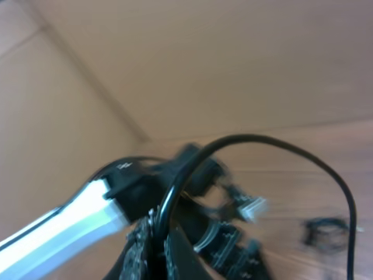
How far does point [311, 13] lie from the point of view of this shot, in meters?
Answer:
0.532 meters
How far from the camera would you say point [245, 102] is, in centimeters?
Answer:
78.7 centimeters
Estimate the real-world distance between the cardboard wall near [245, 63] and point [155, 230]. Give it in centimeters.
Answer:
66.7 centimeters
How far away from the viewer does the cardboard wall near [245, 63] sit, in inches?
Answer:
26.9 inches
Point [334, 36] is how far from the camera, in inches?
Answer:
21.6 inches
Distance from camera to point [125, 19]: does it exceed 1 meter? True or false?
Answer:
false
